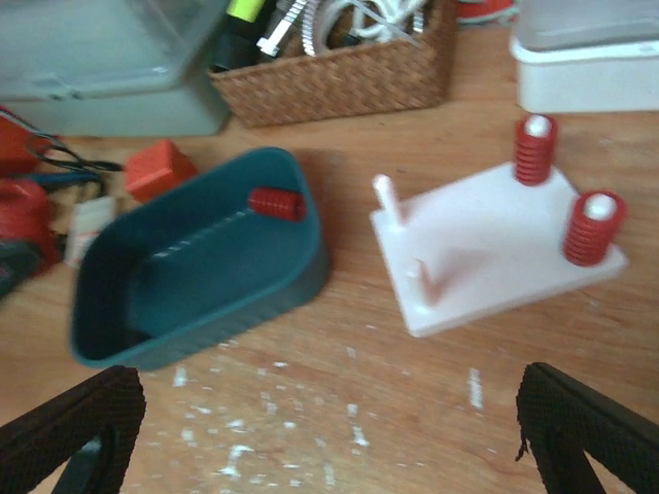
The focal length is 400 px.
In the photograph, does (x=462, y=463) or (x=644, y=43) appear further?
(x=644, y=43)

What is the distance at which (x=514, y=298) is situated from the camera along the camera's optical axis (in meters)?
0.290

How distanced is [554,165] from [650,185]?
0.070 meters

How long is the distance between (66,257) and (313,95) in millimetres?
375

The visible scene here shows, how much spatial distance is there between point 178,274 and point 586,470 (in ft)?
1.342

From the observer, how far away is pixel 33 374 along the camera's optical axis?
1.402 feet

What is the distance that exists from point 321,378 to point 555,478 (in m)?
0.254

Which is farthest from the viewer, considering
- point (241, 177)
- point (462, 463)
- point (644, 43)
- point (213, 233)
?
point (213, 233)

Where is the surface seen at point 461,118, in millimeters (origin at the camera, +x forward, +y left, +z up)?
(413, -141, 131)

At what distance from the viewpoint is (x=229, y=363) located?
35.5 centimetres

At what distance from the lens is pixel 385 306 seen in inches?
13.20

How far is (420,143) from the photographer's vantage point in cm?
41.4

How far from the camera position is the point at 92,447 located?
0.083 m

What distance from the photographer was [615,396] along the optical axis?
0.826 ft

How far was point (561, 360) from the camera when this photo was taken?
0.891ft

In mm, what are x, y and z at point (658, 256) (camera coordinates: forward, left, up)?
(285, -240, -9)

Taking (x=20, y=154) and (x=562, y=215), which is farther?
(x=20, y=154)
